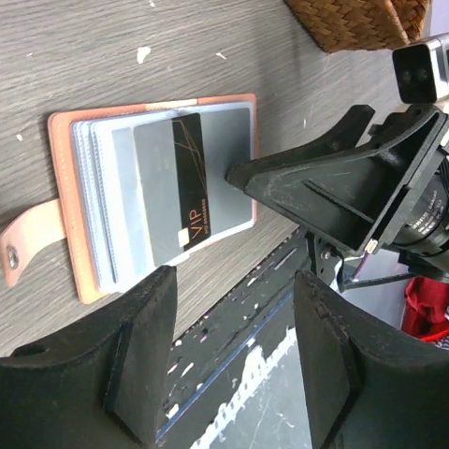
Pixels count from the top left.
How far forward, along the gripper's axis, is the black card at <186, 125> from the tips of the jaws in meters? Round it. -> 0.12 meters.
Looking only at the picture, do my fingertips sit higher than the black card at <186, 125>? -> No.
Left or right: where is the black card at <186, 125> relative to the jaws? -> Left.
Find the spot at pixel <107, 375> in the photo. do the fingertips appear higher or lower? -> Higher.
